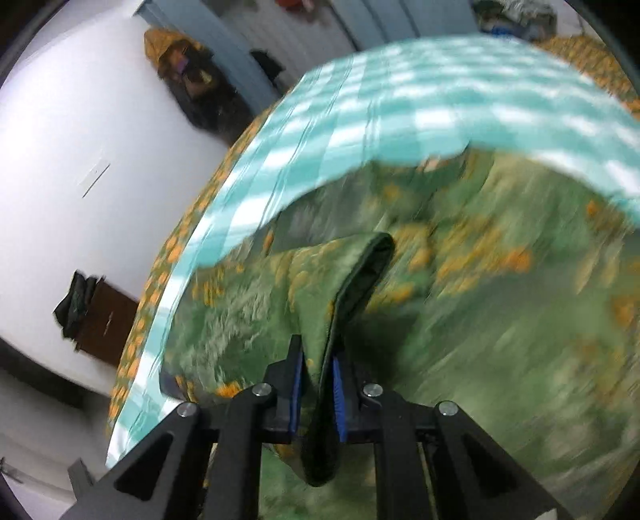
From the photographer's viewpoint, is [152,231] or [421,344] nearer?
[421,344]

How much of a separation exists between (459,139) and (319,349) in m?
0.371

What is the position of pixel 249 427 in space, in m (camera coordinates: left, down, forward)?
(0.019, 0.045, 0.061)

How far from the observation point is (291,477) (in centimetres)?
14.6

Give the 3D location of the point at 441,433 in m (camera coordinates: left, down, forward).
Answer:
(-0.038, 0.048, 0.056)

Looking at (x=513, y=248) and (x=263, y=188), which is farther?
(x=263, y=188)

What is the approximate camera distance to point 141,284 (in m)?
1.576

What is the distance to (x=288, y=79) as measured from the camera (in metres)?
2.806

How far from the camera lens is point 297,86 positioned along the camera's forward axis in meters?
0.969

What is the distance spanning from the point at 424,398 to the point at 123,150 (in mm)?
2266

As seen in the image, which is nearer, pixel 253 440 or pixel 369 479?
pixel 253 440

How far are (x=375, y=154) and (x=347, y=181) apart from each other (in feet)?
0.387

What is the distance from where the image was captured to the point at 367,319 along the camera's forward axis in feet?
0.657

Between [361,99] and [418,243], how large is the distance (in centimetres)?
53.9

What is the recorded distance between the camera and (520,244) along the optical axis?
154 millimetres

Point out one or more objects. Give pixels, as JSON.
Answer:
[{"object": "dark wooden cabinet", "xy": [104, 320]}]

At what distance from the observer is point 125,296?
105.0 cm

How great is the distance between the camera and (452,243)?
195 millimetres
